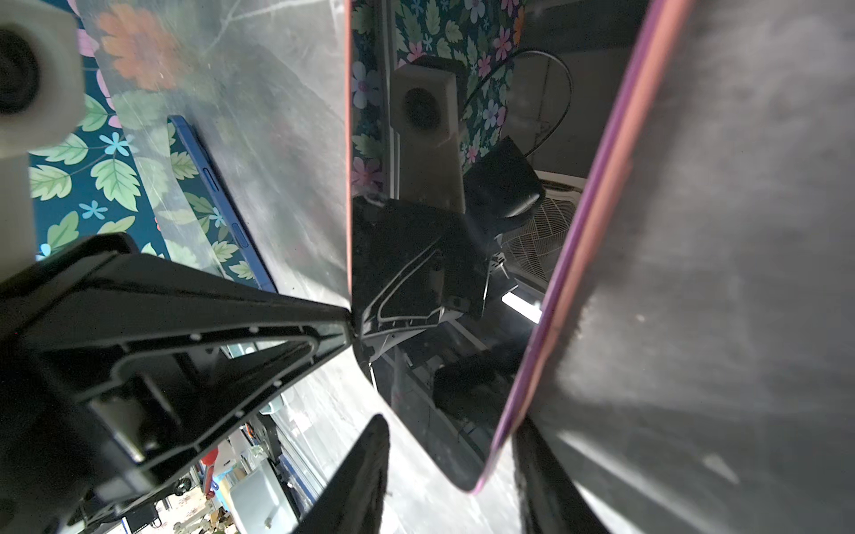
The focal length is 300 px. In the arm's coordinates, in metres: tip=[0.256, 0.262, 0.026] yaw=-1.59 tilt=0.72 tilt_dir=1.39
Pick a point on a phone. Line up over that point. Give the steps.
Phone: pixel (215, 186)
Going straight down, the gripper lands at: (441, 430)
Gap right in the picture ~ -0.200 m
Gap up in the picture ~ 0.054 m
Picture right, in the arm's axes = (cos(yaw), sin(yaw)) = (cos(-1.59), sin(-1.59)) = (-0.019, -1.000)
Picture up, in the arm's axes = (-sin(yaw), cos(yaw)) = (1.000, -0.019)
Move = gap right * picture right + gap up * picture up = -0.200 * (-0.019, -1.000) + 0.054 * (1.000, -0.019) = (0.058, 0.199) m
New position = tip + move = (0.256, 0.262) + (0.058, 0.199) = (0.314, 0.461) m
Distance to move = sqrt(0.058**2 + 0.199**2) = 0.207 m
Lined up before the move (within 0.02 m)? 0.207 >= 0.02, so no
